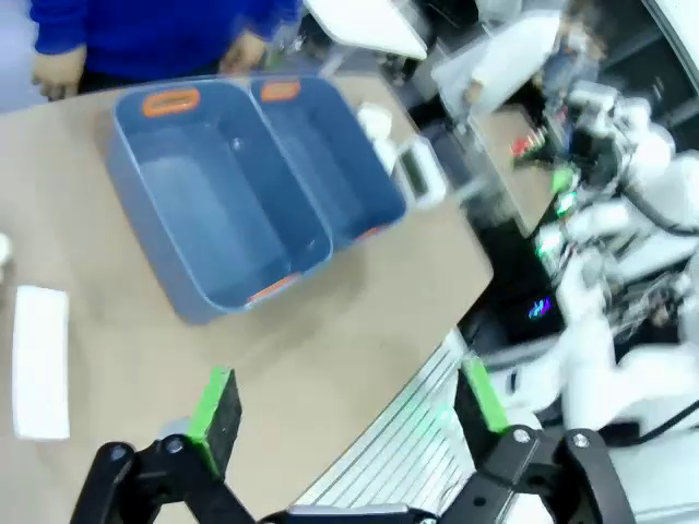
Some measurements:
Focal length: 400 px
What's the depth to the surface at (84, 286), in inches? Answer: 14.2
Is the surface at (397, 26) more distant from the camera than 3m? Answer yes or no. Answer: No
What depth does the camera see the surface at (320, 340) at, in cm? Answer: 55.3
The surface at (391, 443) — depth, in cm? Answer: 76.9
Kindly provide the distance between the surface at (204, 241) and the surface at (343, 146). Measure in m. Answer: 0.315
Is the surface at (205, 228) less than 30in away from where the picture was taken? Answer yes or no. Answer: Yes
